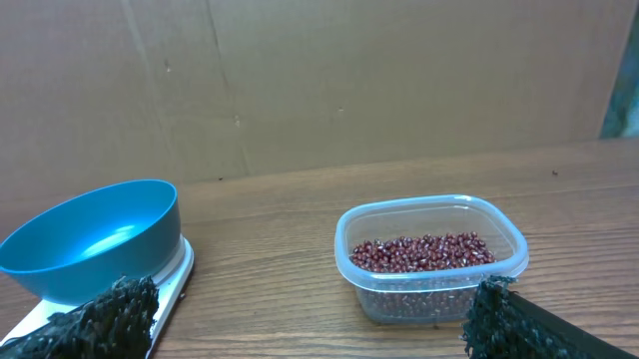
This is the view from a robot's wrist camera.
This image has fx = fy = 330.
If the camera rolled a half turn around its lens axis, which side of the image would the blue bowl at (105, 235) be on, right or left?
right

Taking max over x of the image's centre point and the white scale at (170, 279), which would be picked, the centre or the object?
the centre

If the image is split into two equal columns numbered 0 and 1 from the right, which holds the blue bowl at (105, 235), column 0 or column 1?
column 1

